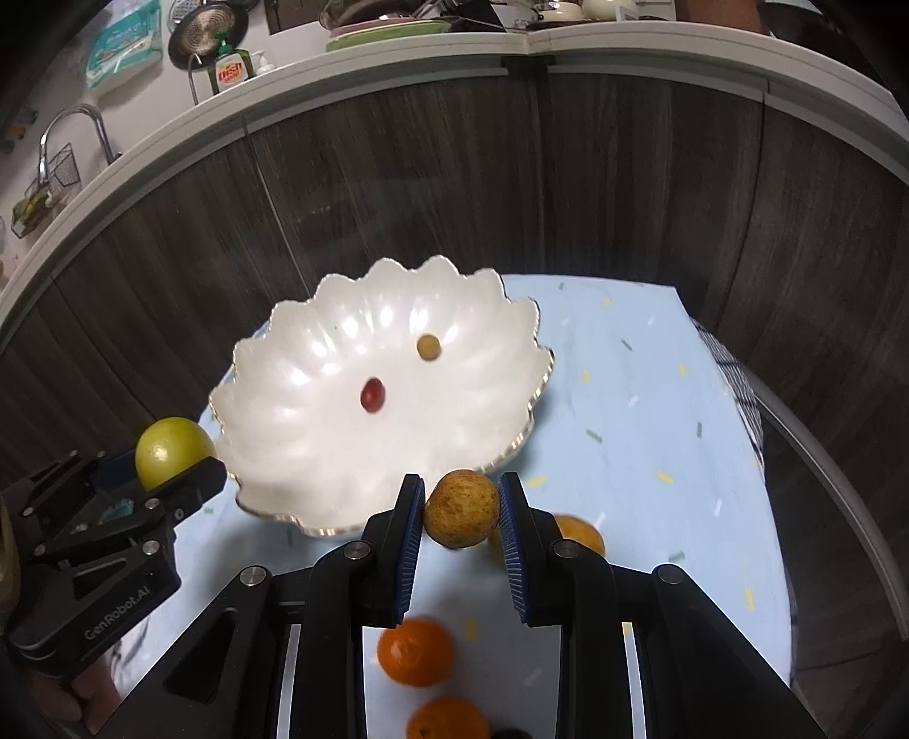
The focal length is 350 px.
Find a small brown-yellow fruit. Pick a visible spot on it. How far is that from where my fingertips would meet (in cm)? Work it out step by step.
Where the fingertips would meet: at (462, 488), depth ~ 12.9 cm
Small brown-yellow fruit: at (462, 506), depth ~ 10.1 cm
Ahead = object depth - fingertip depth = 10.1 - 12.9 = -2.8 cm
Right of the fingertips ~ 0.0 cm
Down from the fingertips ~ -0.2 cm
Distance = sqrt(ahead**2 + right**2 + down**2) = sqrt((-2.8)**2 + 0.0**2 + (-0.2)**2) = 2.8 cm
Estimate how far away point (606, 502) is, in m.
0.220
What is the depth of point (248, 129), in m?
0.294
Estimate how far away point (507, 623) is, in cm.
18.0
